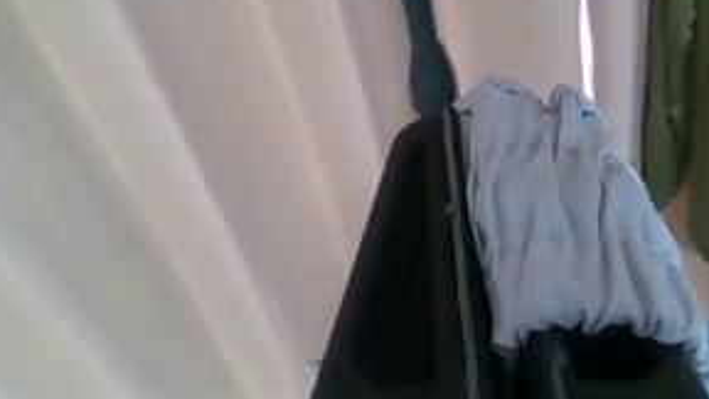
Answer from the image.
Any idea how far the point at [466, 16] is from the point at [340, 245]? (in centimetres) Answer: 37.4 centimetres
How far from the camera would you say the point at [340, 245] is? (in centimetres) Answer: 101.7 centimetres
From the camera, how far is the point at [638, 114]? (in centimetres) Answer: 82.2 centimetres
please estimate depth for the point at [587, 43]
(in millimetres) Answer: 743 millimetres
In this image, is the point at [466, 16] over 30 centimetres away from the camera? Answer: Yep
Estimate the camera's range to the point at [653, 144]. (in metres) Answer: 0.835 metres
